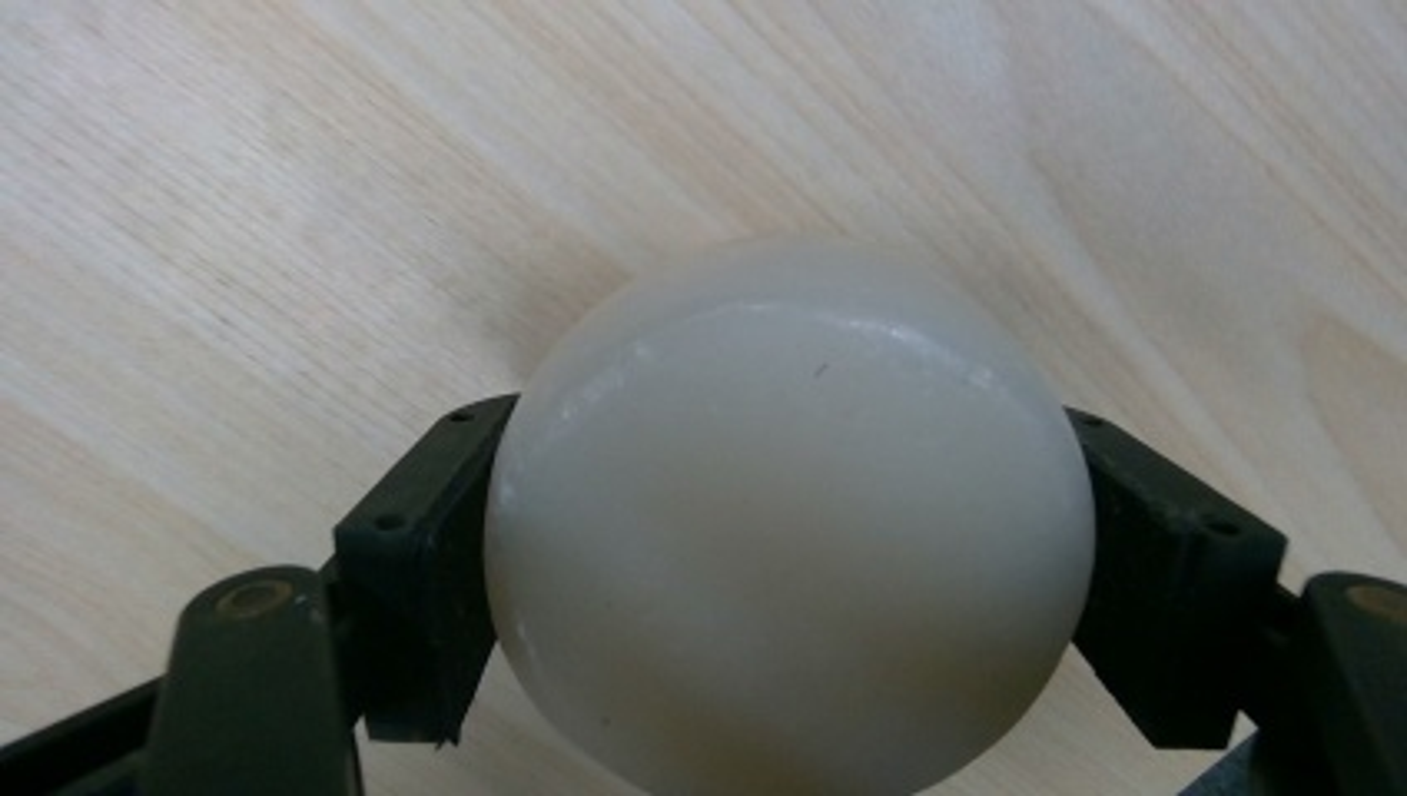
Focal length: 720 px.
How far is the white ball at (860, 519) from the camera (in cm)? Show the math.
Actual size: about 6.2 cm
Edges: (489, 519), (1090, 519)
Size in the image = 1090 - 489 = 601 px
Depth = focal length * actual size / size in the image = 720 * 6.2 / 601 = 7.4 cm
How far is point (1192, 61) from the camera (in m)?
0.106
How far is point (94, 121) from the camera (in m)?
0.108
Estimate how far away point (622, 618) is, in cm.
7.4
